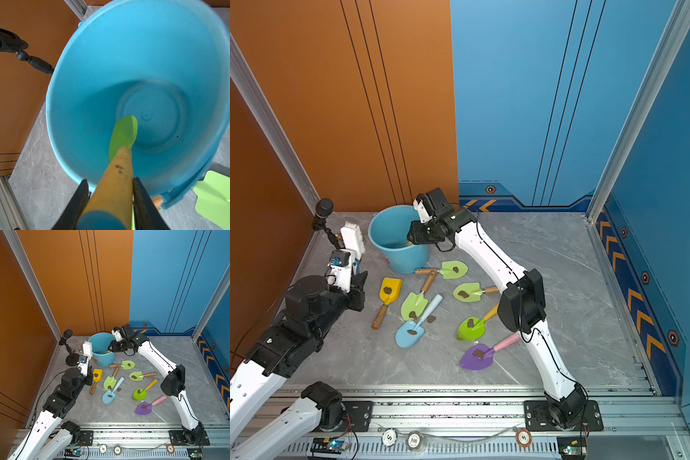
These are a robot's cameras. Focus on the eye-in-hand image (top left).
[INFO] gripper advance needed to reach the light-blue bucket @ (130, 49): 15.6 centimeters
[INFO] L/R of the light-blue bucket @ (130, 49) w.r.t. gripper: right
